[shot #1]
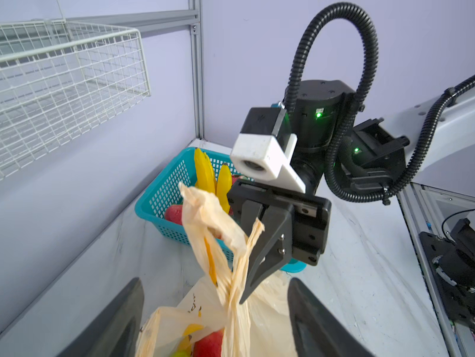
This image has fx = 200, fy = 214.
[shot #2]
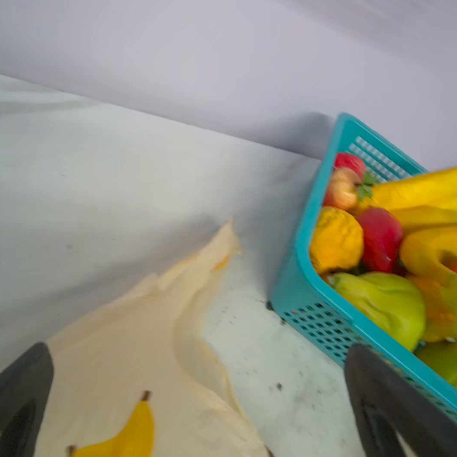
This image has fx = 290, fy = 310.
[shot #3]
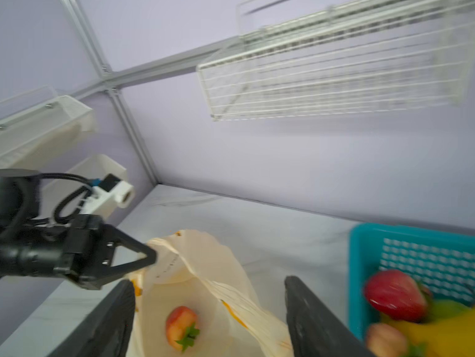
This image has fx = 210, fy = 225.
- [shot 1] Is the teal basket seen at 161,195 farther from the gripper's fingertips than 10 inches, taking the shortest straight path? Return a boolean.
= true
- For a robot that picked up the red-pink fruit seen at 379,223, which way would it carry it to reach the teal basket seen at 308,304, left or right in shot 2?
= left
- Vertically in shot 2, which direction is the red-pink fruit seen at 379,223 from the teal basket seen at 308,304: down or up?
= up
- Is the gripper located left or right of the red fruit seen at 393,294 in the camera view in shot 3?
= left
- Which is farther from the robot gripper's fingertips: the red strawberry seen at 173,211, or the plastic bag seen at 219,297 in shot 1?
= red strawberry
